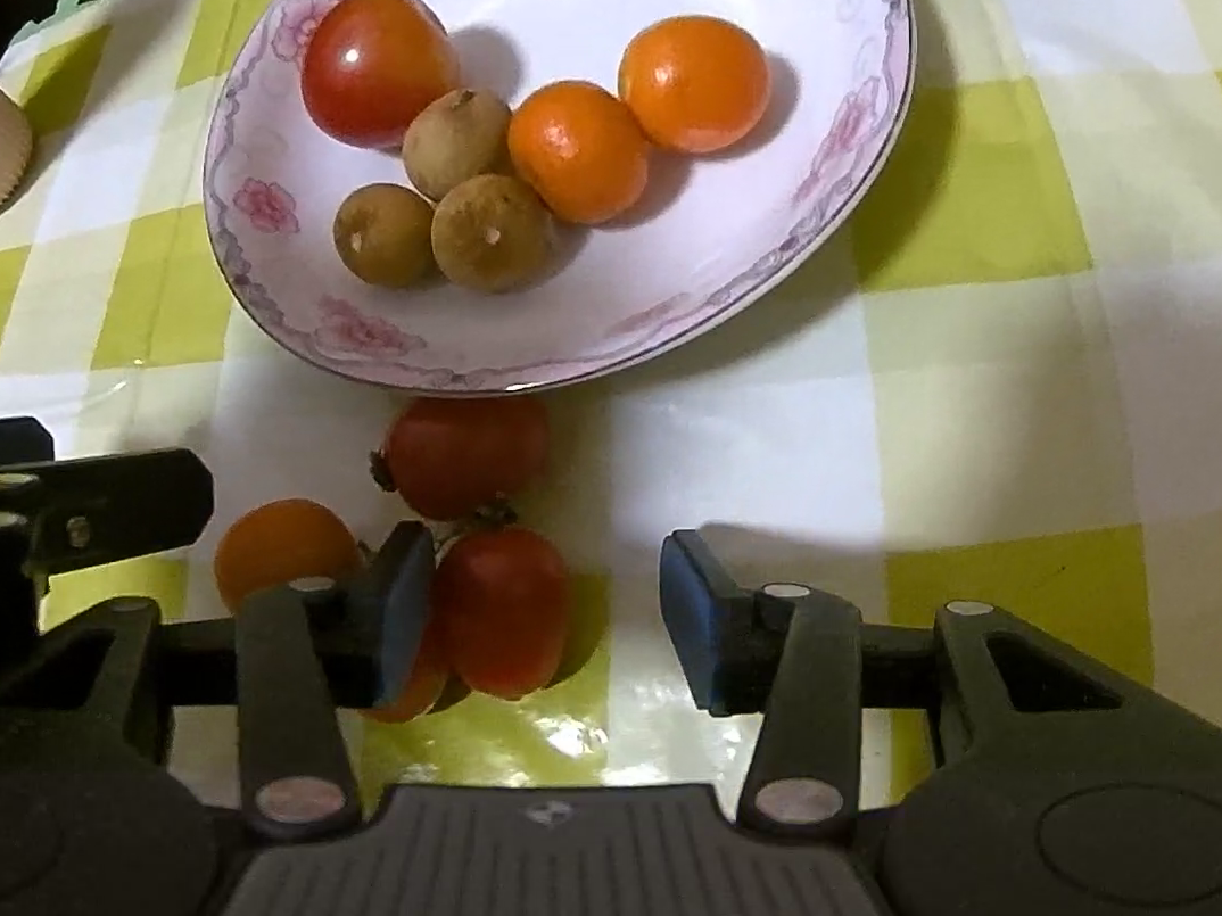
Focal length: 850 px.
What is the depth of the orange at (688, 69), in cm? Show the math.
Real size ≈ 3.2 cm
Opposite edges: (656, 23), (738, 140)
Size in the image = √((738 − 656)² + (140 − 23)²) = 143 px
Distance from the camera = focal length × real size ÷ size in the image = 850 × 3.2 ÷ 143 = 19.0 cm
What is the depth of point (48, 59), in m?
0.33
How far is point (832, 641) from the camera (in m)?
0.08
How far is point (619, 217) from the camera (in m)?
0.20
